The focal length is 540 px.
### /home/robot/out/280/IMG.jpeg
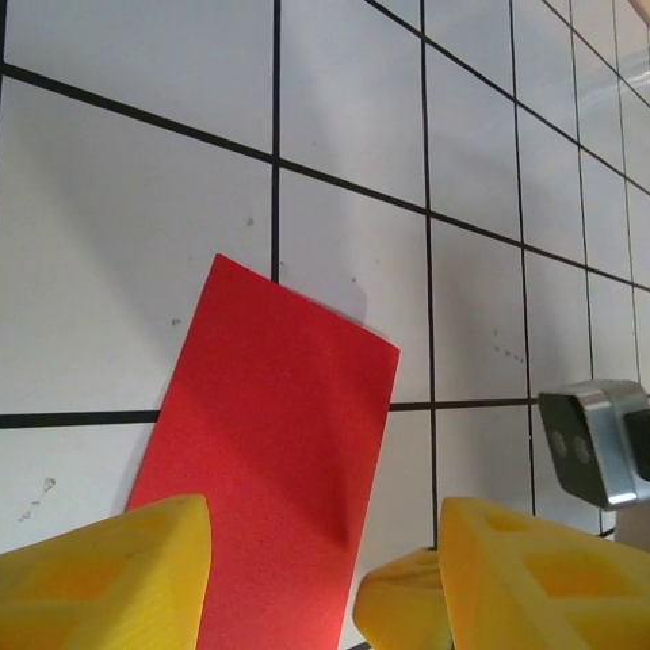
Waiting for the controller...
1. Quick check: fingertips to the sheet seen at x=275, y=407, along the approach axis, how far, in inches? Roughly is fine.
4
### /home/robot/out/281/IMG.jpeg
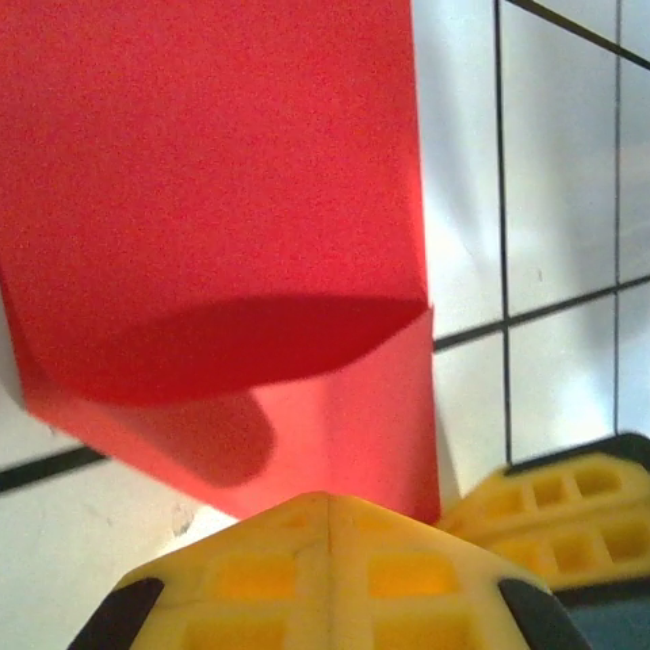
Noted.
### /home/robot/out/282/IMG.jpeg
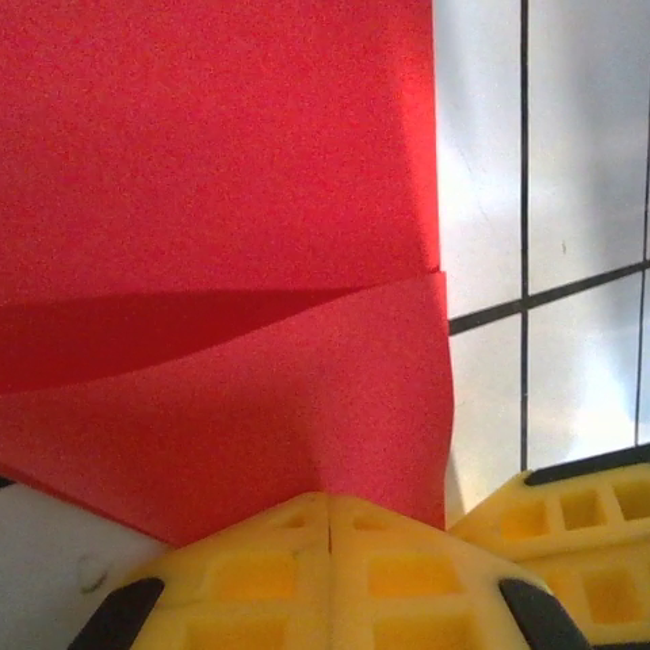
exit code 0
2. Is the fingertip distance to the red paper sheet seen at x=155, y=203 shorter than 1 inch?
no
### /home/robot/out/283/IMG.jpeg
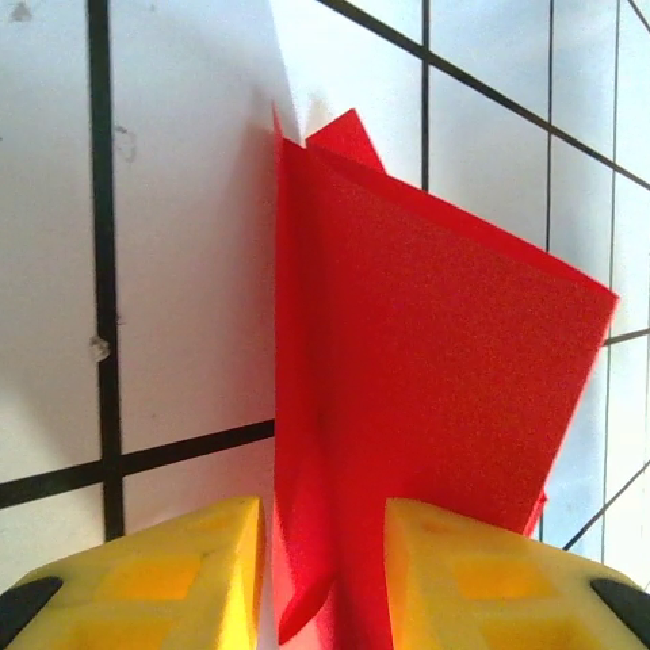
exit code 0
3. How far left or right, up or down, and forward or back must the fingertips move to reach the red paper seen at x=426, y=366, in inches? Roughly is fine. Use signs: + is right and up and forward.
(+1, +1, +0)
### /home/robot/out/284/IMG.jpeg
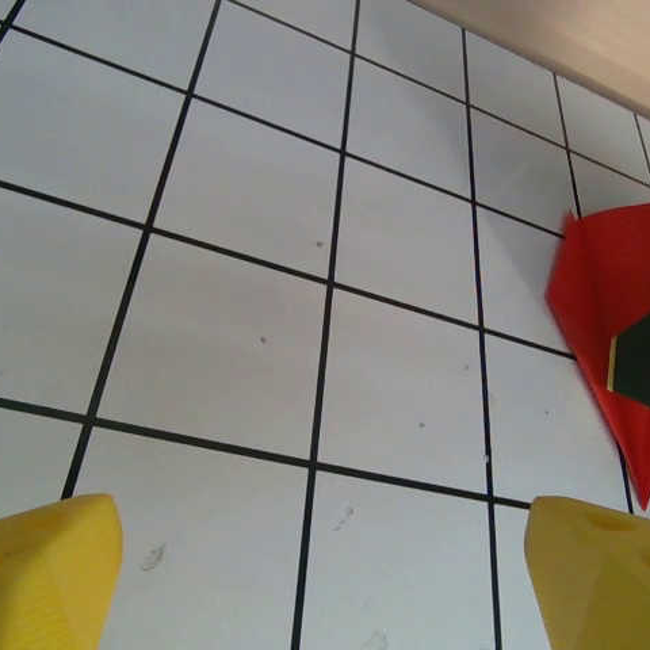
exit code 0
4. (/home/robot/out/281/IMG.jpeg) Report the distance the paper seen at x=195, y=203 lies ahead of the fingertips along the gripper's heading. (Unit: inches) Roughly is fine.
1
